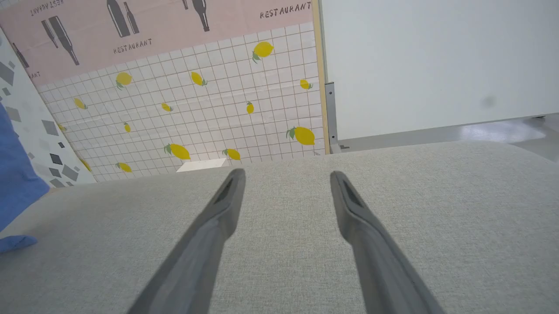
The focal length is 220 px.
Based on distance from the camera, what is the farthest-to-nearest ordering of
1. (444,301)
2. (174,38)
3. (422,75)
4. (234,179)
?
(422,75)
(174,38)
(444,301)
(234,179)

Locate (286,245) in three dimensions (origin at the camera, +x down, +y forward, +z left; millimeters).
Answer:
(95, 231, -8)

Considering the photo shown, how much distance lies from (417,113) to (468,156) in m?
0.739

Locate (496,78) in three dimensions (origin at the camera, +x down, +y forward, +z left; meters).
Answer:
(-0.329, 0.861, -0.908)

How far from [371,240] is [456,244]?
19.6 centimetres

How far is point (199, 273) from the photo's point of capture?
0.062 metres

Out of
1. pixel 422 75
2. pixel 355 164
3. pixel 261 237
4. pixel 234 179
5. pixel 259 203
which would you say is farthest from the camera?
pixel 422 75

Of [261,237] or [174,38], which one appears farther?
[174,38]

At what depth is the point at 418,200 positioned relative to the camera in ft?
0.840

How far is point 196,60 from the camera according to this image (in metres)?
0.796

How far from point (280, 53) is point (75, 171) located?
124.6 centimetres

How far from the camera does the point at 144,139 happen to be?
3.233 feet

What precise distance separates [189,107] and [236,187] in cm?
89.6

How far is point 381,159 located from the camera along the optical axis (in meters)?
0.360

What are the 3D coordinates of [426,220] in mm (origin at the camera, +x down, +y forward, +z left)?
(68, 229, -159)

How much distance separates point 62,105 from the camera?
93.5cm

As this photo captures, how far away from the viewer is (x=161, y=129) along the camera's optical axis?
3.116 ft

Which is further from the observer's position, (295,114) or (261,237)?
(295,114)

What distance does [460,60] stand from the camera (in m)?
0.845

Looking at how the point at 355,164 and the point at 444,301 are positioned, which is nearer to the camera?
the point at 444,301

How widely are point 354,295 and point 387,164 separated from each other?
0.730 ft

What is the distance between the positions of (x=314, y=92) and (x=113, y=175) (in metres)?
1.097

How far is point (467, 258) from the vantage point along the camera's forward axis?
0.186m
